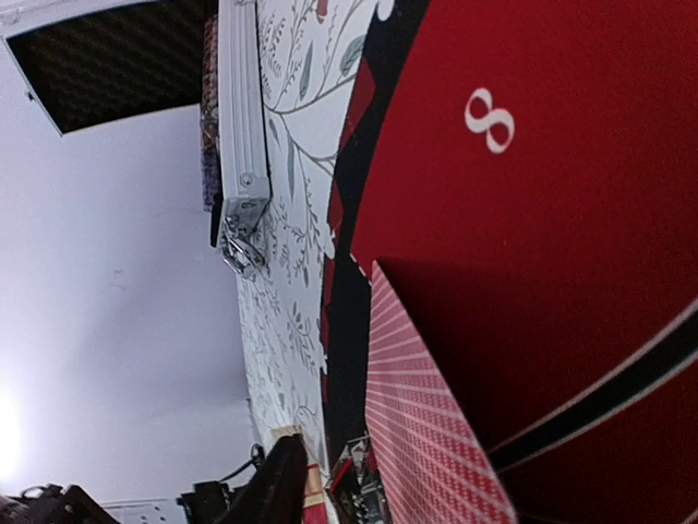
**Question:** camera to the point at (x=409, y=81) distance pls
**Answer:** 0.083 meters

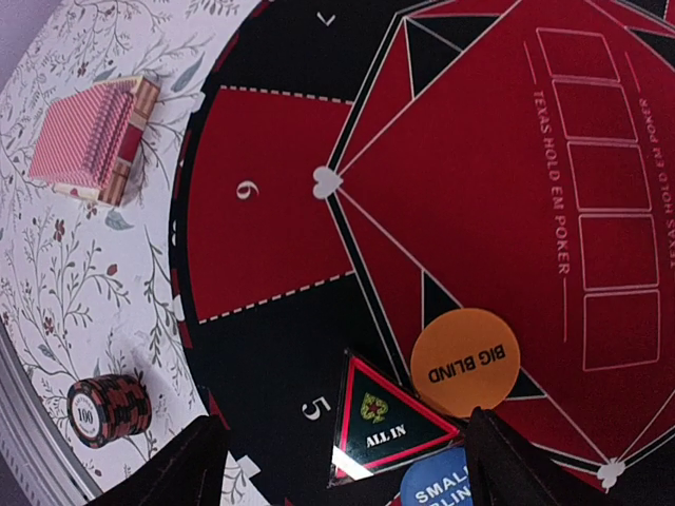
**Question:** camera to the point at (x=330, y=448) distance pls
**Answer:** 0.155 meters

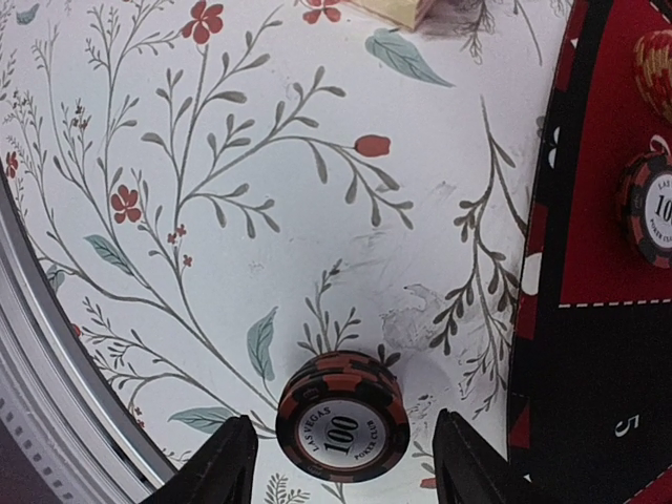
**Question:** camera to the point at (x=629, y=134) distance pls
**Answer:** 0.095 meters

